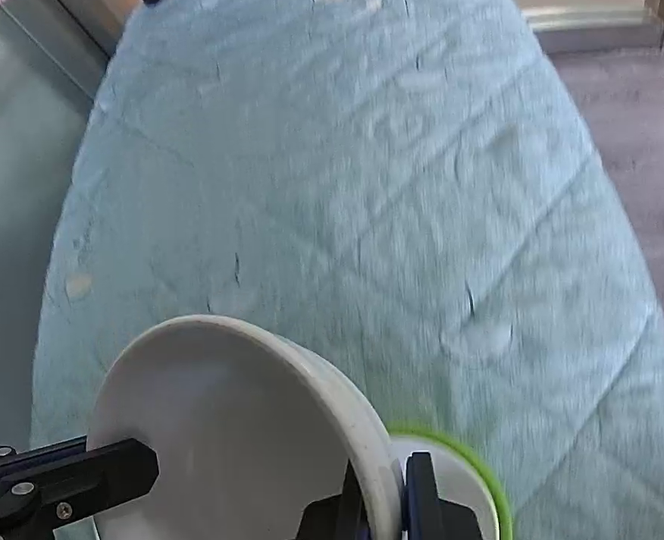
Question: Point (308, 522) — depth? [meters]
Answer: 0.087 m.

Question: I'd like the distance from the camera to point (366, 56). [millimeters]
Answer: 462 mm.

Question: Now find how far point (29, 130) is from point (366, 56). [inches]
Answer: 32.2 in.

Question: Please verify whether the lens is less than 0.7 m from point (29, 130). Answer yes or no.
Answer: No.

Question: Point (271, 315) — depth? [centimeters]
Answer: 36.2 cm.

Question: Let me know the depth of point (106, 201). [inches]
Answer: 20.0 in.

